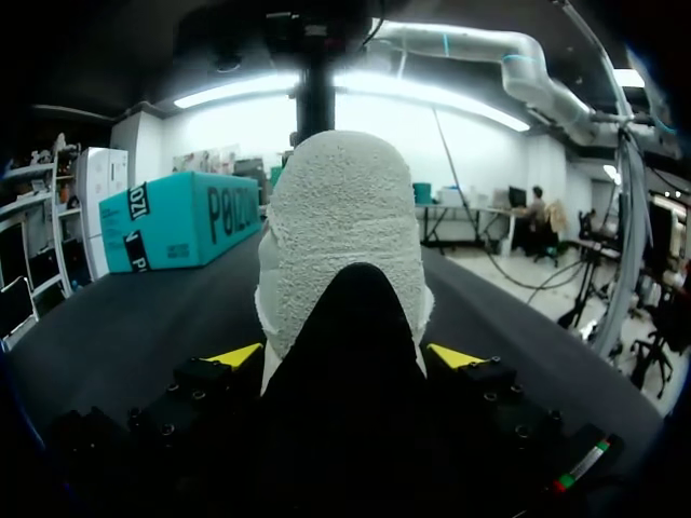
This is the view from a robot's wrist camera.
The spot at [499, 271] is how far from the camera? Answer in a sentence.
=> Measured from the camera, the spot at [499, 271] is 2.43 m away.
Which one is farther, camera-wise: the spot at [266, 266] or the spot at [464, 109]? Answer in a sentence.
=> Comparing how far the spot at [266, 266] and the spot at [464, 109] are from the camera, the farther is the spot at [464, 109].
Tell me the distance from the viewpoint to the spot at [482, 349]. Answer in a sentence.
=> The distance between the lens and the spot at [482, 349] is 0.13 m.
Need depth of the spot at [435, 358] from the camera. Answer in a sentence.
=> As far as I can tell, the spot at [435, 358] is 0.09 m from the camera.
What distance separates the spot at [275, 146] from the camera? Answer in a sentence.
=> The scene depth at the spot at [275, 146] is 2.76 m.
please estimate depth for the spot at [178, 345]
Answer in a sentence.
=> The estimated depth of the spot at [178, 345] from the camera is 0.13 m.
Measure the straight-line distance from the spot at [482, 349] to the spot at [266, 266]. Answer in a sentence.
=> distance from the spot at [482, 349] to the spot at [266, 266] is roughly 0.15 m
